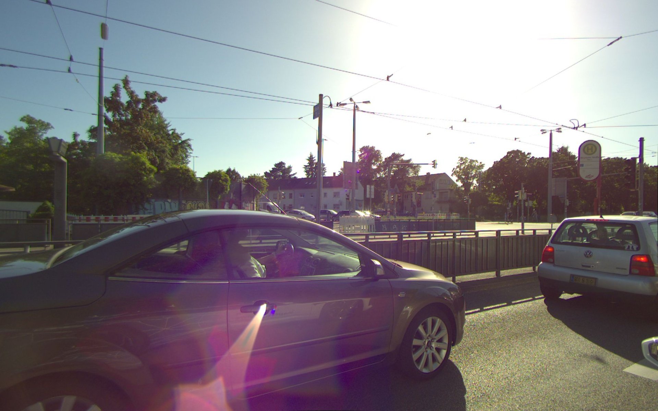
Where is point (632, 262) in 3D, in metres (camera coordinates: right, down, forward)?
(4.26, 0.74, 4.78)

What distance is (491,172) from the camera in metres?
68.6

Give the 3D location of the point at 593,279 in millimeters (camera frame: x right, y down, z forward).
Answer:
(3979, 1048, 5120)

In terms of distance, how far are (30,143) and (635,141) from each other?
4786 centimetres

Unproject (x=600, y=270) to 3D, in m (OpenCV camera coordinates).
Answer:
(4.02, 0.89, 5.03)

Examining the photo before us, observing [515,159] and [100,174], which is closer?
[100,174]

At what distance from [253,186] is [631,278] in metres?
27.6

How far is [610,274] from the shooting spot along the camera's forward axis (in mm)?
4878

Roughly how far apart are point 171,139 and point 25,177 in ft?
56.2

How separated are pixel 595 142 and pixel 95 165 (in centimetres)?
2308

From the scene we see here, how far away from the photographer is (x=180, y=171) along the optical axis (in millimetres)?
22033

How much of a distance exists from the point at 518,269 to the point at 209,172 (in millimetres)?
21217

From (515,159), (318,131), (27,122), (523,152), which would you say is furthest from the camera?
(523,152)

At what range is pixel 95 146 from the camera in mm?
19465

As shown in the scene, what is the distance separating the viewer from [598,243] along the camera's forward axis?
5063 mm

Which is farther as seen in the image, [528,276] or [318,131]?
[528,276]

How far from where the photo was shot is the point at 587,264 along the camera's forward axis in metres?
5.17

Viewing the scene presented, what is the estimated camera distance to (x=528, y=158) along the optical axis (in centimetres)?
7501

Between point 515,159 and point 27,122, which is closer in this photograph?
point 27,122

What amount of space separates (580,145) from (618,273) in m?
6.96

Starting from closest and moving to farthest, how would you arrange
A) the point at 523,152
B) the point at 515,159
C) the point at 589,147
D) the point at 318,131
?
the point at 318,131
the point at 589,147
the point at 515,159
the point at 523,152

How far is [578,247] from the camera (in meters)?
5.31

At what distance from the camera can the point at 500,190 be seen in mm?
77850
